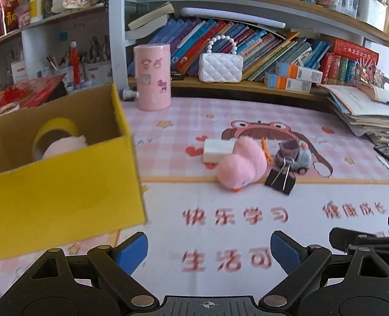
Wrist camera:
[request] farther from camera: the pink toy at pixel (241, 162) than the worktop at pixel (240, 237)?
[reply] yes
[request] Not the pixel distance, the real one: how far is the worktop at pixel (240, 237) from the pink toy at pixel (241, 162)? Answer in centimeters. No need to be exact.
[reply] 10 cm
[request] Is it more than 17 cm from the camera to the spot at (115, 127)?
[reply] yes
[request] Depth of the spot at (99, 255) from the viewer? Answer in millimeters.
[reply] 86 mm
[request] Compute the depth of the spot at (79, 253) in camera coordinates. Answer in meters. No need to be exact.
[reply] 0.22 m
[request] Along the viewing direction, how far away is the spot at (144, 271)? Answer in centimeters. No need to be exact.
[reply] 21 cm
